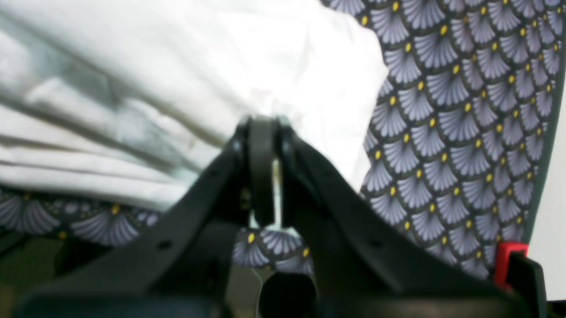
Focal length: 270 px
Q1. depth from camera for the shirt @ (204, 52)
[cm] Leave out the unit.
A1. 11.6

Q2. How far off is the point at (202, 255) from whoever took this picture? [cm] Leave out the unit.
A2. 6.6

Q3. Which of the point at (550, 283) or the point at (272, 261) is the shorter distance from the camera?
A3. point at (272, 261)

Q4. Estimate the camera's range to the point at (514, 164). [cm] Leave out the unit.
A4. 22.6

Q5. Is the point at (437, 80) nearer to the camera than the point at (546, 202), or the other way round?
A5. point at (437, 80)

